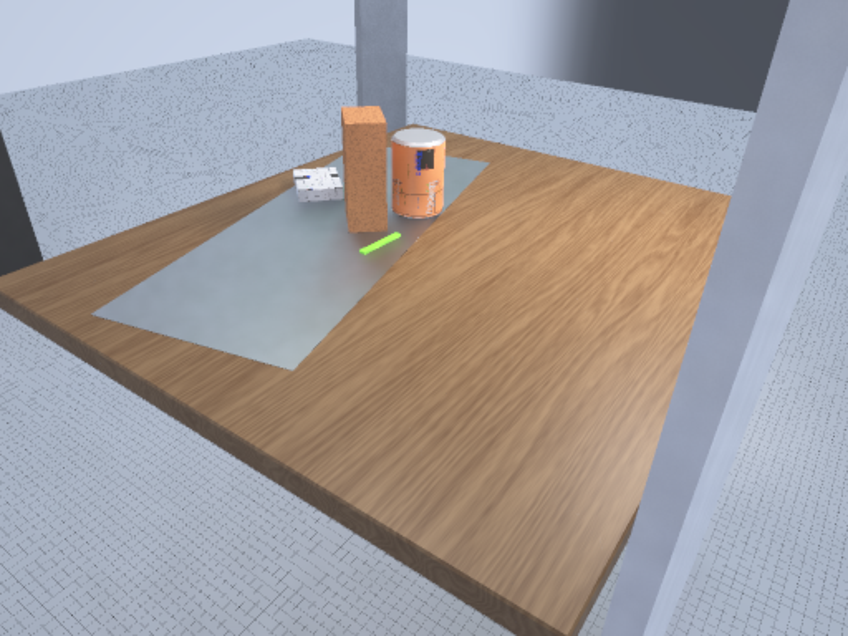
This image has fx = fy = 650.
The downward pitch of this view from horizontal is 33 degrees.
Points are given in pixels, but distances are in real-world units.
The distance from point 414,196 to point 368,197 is 3 inches.
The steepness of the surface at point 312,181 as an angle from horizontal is 1 degree.
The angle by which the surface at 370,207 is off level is 90 degrees.
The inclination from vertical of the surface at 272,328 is 90 degrees.
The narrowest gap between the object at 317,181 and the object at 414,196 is 3 inches.
